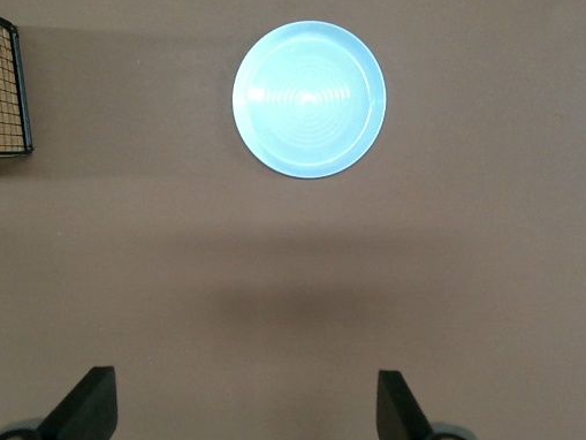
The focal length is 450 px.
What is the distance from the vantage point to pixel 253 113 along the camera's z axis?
0.551 m

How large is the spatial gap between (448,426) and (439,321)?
158mm

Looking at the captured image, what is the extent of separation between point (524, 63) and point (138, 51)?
47.4 centimetres

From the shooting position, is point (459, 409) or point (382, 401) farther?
point (459, 409)

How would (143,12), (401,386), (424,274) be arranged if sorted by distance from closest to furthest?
1. (401,386)
2. (143,12)
3. (424,274)

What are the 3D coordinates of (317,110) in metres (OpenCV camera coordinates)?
(0.030, -0.136, 0.553)

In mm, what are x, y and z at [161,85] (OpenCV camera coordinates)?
(-163, -167, 547)

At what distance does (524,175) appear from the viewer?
575mm

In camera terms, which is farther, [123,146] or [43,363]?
[43,363]

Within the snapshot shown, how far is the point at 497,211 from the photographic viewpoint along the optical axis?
0.582 meters

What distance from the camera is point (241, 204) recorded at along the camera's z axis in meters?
0.574

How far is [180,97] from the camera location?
0.551 meters

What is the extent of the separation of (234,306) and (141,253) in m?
0.142

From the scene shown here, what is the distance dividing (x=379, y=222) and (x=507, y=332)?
0.235 metres

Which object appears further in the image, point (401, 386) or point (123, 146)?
point (123, 146)

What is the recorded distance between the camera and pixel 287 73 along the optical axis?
1.786ft

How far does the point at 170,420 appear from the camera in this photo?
625mm

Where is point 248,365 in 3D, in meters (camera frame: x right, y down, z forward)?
(-0.062, 0.201, 0.612)

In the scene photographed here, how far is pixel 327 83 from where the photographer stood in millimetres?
548

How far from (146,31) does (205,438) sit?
0.552m

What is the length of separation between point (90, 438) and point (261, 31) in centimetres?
50.6

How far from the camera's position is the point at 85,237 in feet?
1.895

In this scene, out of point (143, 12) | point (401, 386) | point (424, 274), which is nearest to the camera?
point (401, 386)
